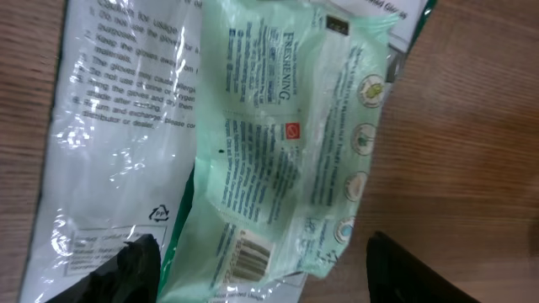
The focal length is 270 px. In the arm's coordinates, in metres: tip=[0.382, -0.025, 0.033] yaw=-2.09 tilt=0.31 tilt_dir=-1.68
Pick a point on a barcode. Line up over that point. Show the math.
Barcode: at (251, 256)
Where the gripper would land: (261, 233)
Error right in the picture ≈ -0.004 m
Error up in the picture ≈ -0.009 m
Picture right, in the arm's axes = (cos(yaw), sin(yaw)) = (cos(-2.09), sin(-2.09)) = (-0.496, -0.868)
Picture up, in the arm's axes = (-sin(yaw), cos(yaw)) = (0.868, -0.496)
Move = error right × picture right + error up × picture up = -0.004 × (-0.496, -0.868) + (-0.009) × (0.868, -0.496) = (-0.006, 0.008) m
Goal = tip + move = (0.382, -0.025) + (-0.006, 0.008) = (0.376, -0.017) m
Length of the move = √((-0.006)² + 0.008²) = 0.010 m
Lined up before the move (within 0.02 m)? 0.010 < 0.02, so yes
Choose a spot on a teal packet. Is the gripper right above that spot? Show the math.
Teal packet: at (295, 66)
Where the gripper would land: (261, 233)
Error right in the picture ≈ 0.012 m
Error up in the picture ≈ 0.060 m
Picture right, in the arm's axes = (cos(yaw), sin(yaw)) = (cos(-2.09), sin(-2.09)) = (-0.496, -0.868)
Picture up, in the arm's axes = (-sin(yaw), cos(yaw)) = (0.868, -0.496)
Move = error right × picture right + error up × picture up = 0.012 × (-0.496, -0.868) + 0.060 × (0.868, -0.496) = (0.046, -0.040) m
Goal = tip + move = (0.382, -0.025) + (0.046, -0.040) = (0.428, -0.065) m
Length of the move = √(0.046² + (-0.040)²) = 0.061 m
Lined up (within 0.02 m)? 0.061 ≥ 0.02, so no
